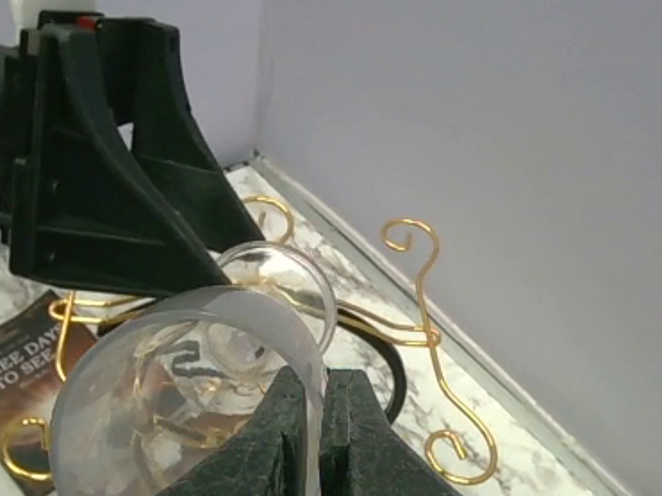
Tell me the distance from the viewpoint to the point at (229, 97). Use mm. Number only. 1007
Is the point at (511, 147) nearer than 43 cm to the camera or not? no
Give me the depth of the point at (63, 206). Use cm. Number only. 28.9
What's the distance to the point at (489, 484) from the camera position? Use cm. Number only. 71.1
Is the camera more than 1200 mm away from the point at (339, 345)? no
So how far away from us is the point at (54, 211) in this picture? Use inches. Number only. 11.3
